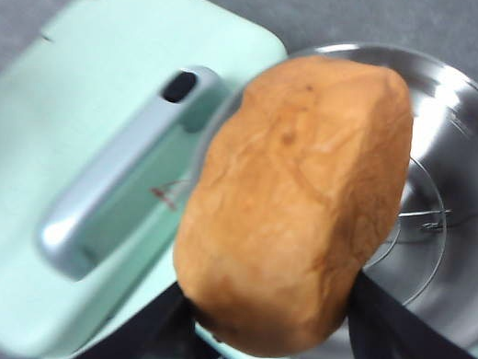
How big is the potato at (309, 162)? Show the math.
Physical size ≈ 7.4 cm
Endpoints: (239, 349), (348, 61)
Size in the image = √((348 − 239)² + (349 − 61)²) = 308 px
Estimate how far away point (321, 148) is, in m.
0.087
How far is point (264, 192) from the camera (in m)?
0.088
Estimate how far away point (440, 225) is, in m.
0.226
